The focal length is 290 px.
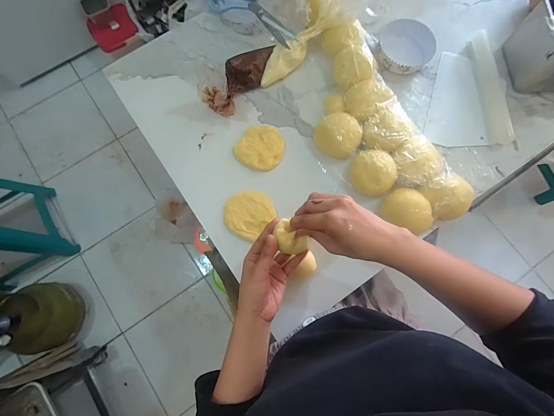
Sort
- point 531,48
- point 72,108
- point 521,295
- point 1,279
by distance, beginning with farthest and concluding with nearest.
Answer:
point 72,108, point 1,279, point 531,48, point 521,295

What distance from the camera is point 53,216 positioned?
1288mm

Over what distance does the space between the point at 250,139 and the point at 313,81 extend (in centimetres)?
16.5

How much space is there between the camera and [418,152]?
1.491ft

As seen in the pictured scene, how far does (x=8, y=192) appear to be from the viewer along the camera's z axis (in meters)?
1.101

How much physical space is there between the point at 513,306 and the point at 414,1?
57.2 centimetres

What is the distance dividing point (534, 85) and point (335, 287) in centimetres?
50.0

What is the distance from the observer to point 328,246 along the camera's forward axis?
0.334 m

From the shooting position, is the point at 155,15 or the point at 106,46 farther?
the point at 106,46

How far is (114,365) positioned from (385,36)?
57.47 inches

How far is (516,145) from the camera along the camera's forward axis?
50.7cm

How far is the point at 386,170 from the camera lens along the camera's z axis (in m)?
0.450

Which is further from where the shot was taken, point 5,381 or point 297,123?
point 5,381

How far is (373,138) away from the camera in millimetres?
461

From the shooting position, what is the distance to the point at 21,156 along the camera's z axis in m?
1.363

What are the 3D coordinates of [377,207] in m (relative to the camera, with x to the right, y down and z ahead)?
(0.163, 0.000, 0.462)

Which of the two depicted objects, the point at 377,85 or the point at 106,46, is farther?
the point at 106,46

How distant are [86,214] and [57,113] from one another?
1.729 feet

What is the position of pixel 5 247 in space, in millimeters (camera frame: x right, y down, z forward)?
(-1091, 159, 1152)

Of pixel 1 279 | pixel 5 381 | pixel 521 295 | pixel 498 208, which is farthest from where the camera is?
pixel 498 208

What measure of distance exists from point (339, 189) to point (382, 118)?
0.134 meters

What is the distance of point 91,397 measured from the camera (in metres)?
1.102

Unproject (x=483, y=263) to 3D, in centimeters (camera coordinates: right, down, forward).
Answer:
(90.9, 24.6, 126.3)
